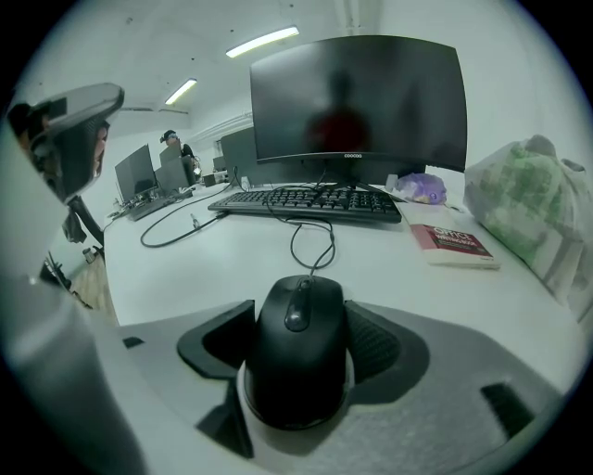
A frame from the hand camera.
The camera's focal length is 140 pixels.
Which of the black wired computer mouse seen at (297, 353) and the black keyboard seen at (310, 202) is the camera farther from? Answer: The black keyboard is further away.
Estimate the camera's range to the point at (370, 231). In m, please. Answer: I'd say 0.212 m.
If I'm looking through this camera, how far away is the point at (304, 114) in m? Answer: It's 0.316 m away.
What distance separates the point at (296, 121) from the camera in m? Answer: 0.332 m from the camera.
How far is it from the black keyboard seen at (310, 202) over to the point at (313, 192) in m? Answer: The distance is about 0.061 m.
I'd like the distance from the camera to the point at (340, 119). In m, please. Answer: It's 0.292 m away.
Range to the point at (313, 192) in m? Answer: I'd say 0.309 m.
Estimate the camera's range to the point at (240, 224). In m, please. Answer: It's roughly 0.282 m from the lens.
